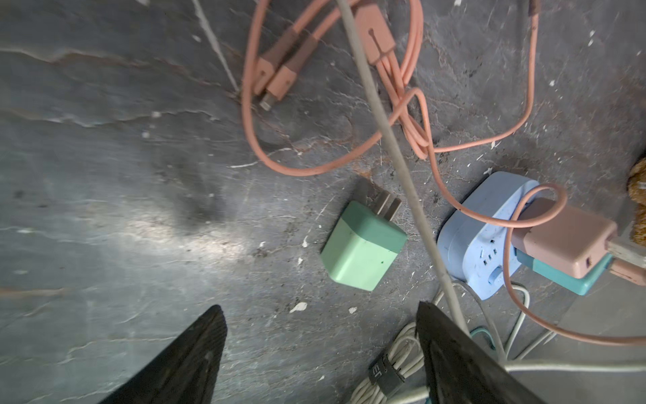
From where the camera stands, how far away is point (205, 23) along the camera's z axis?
3.74 inches

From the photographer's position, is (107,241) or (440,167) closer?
(107,241)

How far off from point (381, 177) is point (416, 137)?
4.0 centimetres

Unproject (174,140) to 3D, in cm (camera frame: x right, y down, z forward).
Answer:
(-6.9, -2.3, 10.4)

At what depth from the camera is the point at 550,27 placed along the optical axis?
0.18m

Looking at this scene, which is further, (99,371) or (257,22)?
(99,371)

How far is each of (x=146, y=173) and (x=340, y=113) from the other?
0.10m

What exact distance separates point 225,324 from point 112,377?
0.333 feet

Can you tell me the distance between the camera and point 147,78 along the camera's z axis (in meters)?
0.09

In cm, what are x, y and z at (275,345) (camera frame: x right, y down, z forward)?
(-3.6, 10.9, 17.3)

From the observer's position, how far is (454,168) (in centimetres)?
18.7

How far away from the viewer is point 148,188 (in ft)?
0.35

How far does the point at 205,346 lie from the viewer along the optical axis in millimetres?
77

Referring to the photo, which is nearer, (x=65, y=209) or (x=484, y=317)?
(x=65, y=209)

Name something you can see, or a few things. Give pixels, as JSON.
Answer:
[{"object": "pink cable", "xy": [532, 70]}]

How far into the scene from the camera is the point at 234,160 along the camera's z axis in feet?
0.39

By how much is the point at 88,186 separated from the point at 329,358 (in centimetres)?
20.8

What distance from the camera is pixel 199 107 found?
0.10 meters
